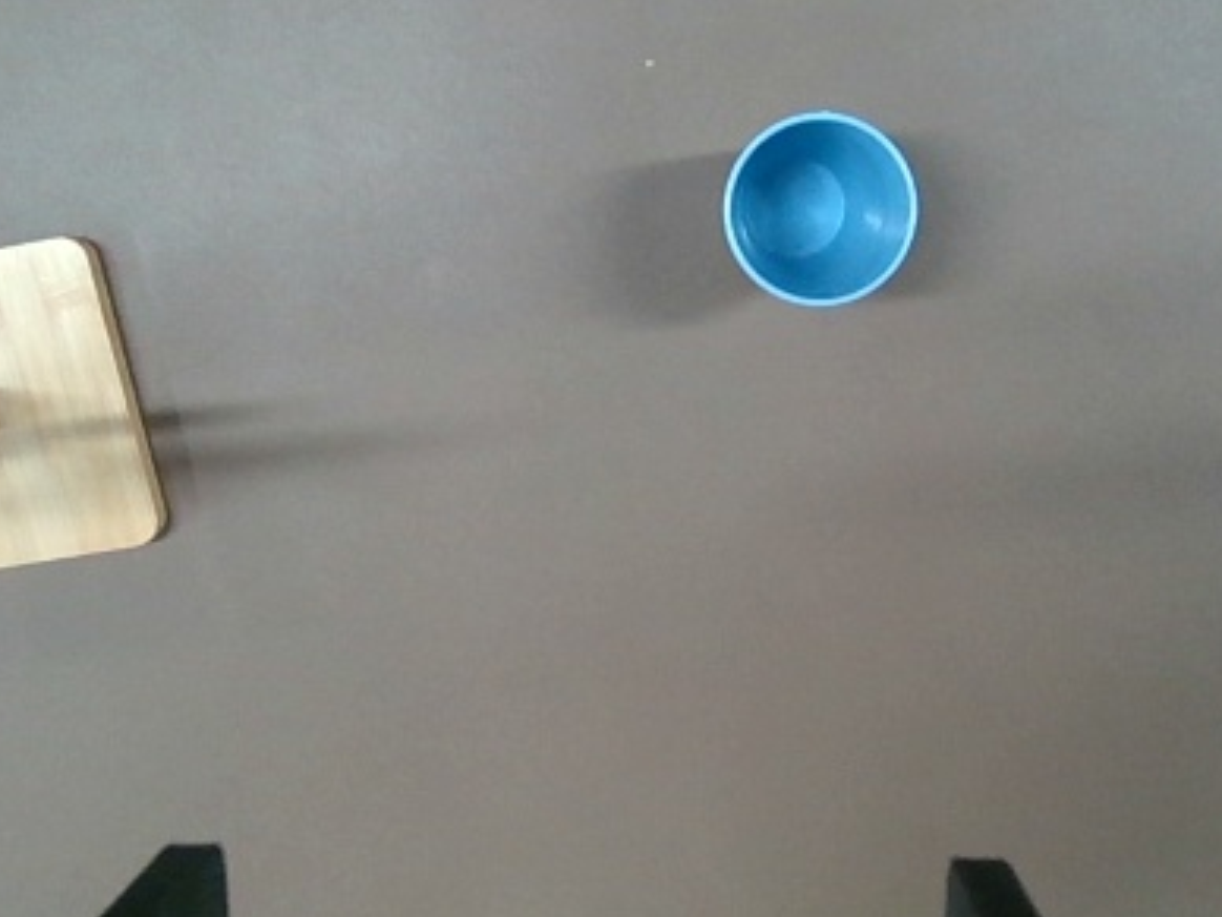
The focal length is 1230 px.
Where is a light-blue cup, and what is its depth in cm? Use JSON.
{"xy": [820, 196], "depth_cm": 59.6}
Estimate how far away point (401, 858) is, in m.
0.679
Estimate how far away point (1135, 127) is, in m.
0.595
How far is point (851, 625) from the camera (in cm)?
64.8
